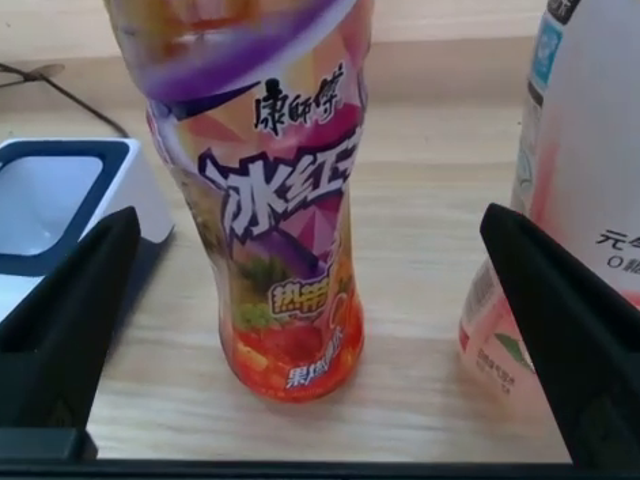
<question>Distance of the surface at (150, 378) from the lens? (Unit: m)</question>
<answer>0.211 m.</answer>
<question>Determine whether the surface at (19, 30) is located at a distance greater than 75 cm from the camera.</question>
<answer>No.</answer>
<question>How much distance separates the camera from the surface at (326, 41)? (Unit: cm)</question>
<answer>9.1 cm.</answer>
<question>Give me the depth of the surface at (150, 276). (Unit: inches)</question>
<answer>9.9 in.</answer>
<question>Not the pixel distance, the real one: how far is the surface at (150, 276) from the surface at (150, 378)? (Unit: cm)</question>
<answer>6.4 cm.</answer>
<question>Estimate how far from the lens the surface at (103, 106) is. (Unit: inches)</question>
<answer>16.5 in.</answer>
